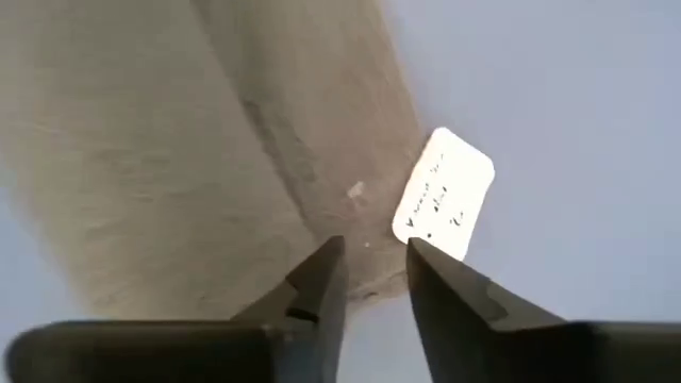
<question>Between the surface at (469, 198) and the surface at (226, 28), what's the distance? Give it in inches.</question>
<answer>4.9 inches</answer>
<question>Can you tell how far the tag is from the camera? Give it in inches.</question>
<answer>6.0 inches</answer>
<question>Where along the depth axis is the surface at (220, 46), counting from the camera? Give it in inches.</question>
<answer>5.5 inches</answer>
